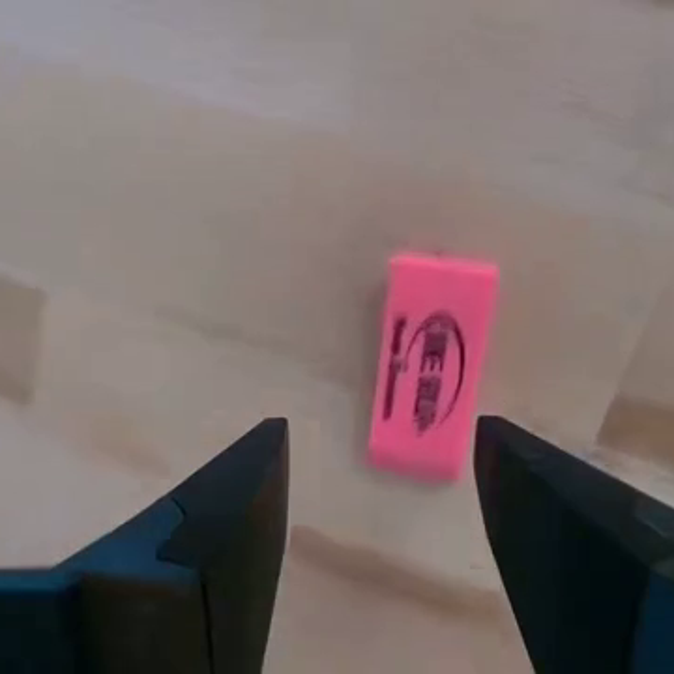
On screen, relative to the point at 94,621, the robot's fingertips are higher.
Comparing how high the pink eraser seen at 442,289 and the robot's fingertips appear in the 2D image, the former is higher.
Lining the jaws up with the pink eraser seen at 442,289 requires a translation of 1.2 centimeters to the right and 2.2 centimeters up.
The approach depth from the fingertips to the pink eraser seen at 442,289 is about 2.3 centimeters.
